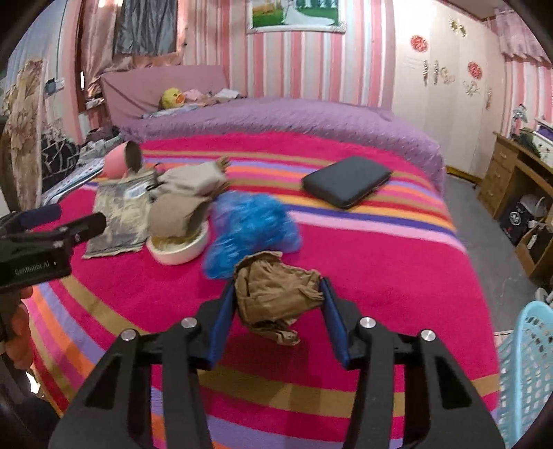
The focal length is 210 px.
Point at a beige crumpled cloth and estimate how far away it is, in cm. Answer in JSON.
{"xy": [194, 180], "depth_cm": 21.3}
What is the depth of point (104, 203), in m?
0.218
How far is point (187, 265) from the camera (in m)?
0.182
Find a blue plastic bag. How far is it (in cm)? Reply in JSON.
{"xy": [252, 228], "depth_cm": 16.5}
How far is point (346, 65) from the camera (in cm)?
206.2
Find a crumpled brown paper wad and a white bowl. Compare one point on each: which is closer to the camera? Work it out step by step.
Crumpled brown paper wad: pixel (277, 294), depth ≈ 10.0 cm
White bowl: pixel (180, 249), depth ≈ 17.1 cm
Comparison: 10.0 < 17.1
Closer to the camera: crumpled brown paper wad
